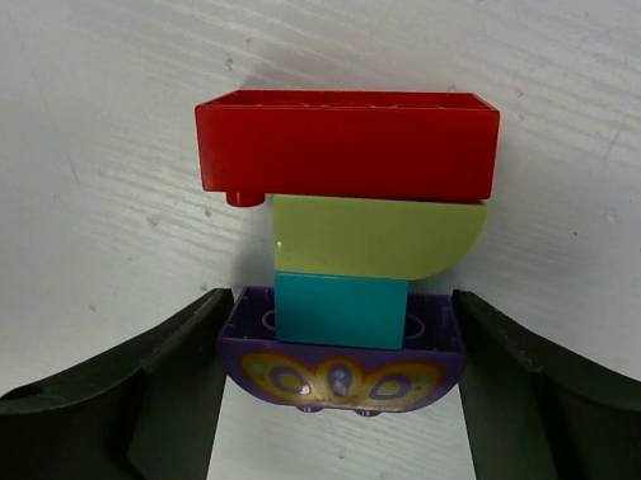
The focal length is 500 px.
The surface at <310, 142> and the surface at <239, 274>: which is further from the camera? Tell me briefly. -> The surface at <239, 274> is the more distant one.
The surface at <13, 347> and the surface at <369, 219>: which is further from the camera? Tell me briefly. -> The surface at <13, 347> is the more distant one.
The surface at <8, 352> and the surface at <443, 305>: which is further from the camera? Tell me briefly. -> The surface at <8, 352> is the more distant one.
